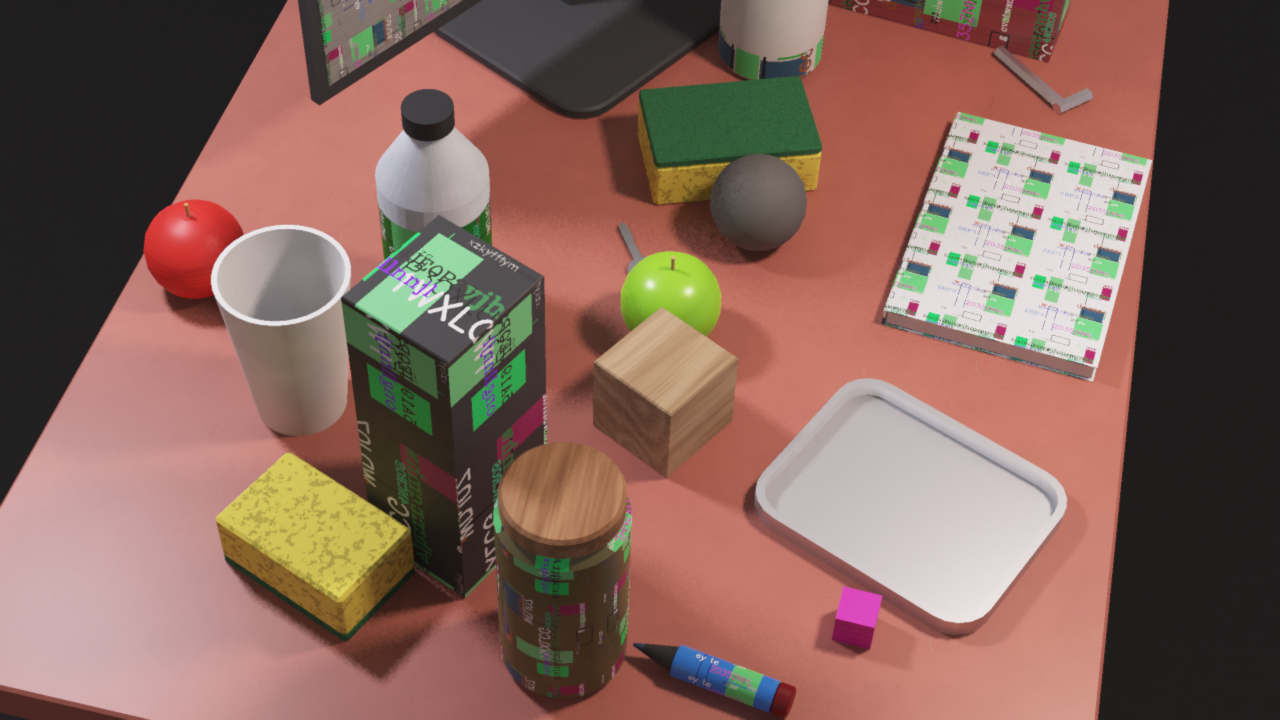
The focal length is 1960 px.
<question>How far back from the lens is the book at (1020, 246)? Tell me briefly.</question>
<answer>About 126cm.</answer>
<question>How far back from the lens is the block at (664, 391)? Tell me briefly.</question>
<answer>About 112cm.</answer>
<question>How far back from the lens is the tray at (911, 505)? Tell me briefly.</question>
<answer>About 114cm.</answer>
